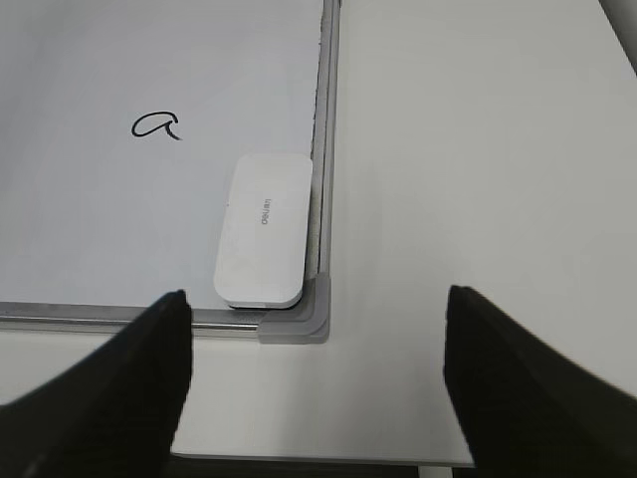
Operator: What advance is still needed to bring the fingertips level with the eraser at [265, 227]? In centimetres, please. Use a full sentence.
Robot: Only counting the approach direction, the eraser at [265, 227] is forward of the fingertip plane by 24.1 cm.
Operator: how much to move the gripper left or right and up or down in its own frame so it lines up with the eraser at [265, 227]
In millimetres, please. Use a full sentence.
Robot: In the end effector's frame, pointing the fingers straight at the eraser at [265, 227] calls for a shift of 35 mm to the left and 87 mm down.
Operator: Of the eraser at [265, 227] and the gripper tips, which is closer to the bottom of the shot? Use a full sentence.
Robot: The gripper tips are nearer the bottom of the shot than the eraser at [265, 227].
